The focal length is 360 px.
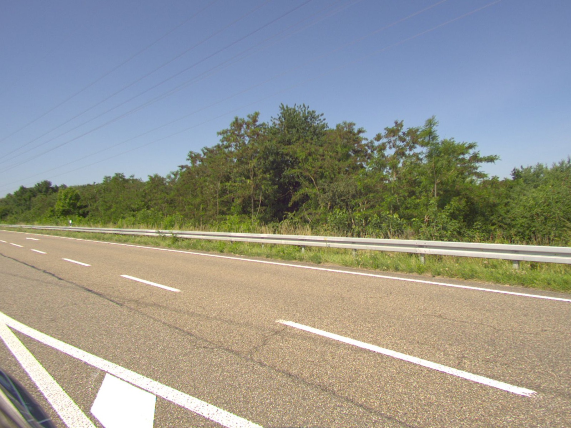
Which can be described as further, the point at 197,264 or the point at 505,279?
the point at 197,264

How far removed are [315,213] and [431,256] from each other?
702 inches

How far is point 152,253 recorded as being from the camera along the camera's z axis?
14994 millimetres

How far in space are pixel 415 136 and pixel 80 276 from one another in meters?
14.4

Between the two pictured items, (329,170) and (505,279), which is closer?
(505,279)

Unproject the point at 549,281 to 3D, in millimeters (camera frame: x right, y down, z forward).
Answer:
(4892, 1209, 6436)

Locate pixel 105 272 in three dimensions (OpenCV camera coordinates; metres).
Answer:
(-4.92, 1.56, 9.94)

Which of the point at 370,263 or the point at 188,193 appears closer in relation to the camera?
the point at 370,263

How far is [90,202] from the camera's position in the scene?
55.7 meters

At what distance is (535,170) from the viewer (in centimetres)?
4718

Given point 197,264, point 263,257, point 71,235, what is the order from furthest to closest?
1. point 71,235
2. point 263,257
3. point 197,264

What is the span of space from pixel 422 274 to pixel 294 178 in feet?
83.0

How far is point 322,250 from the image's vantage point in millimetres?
11121

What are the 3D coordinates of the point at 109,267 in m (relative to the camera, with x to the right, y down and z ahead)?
(-5.30, 1.57, 10.95)

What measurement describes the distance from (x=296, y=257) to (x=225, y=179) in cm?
2535

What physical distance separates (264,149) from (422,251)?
72.0 feet

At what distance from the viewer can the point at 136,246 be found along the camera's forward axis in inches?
734

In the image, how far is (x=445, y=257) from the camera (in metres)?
8.32

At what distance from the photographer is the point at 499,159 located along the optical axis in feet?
53.8

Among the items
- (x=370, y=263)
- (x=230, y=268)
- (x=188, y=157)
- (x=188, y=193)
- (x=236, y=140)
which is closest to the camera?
(x=370, y=263)

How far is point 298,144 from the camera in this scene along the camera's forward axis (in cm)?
2726

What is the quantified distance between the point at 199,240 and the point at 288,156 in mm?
15837

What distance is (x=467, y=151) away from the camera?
53.7 ft
